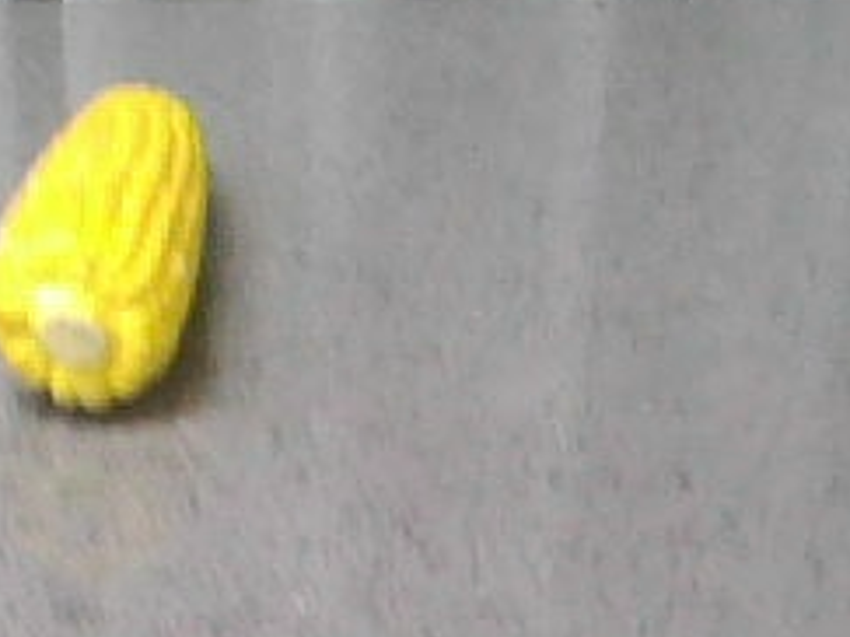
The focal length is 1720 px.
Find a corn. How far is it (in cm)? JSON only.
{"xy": [99, 239], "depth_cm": 42.0}
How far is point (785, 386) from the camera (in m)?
0.44
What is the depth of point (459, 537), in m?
0.38
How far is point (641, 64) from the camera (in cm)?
67.4
